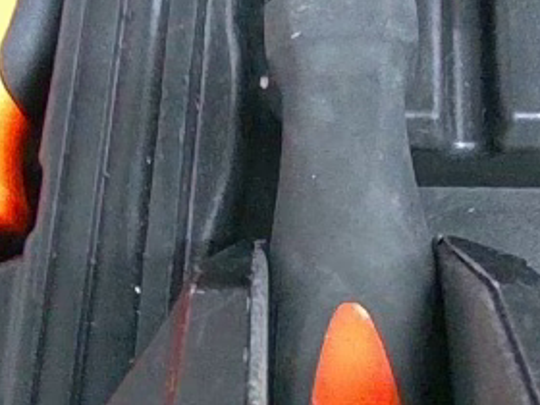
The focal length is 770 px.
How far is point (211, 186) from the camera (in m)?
0.107
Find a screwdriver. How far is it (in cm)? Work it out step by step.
Pixel: (340, 338)
Endpoints: (277, 200), (419, 198)
Span in the image = sqrt((419 - 277)^2 + (200 - 198)^2) = 142 px
Actual span ≈ 1.6 cm
Depth = focal length * actual span / span in the image = 770 * 1.6 / 142 = 8.7 cm
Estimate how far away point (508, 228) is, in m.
0.119
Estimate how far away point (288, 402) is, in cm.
7.9
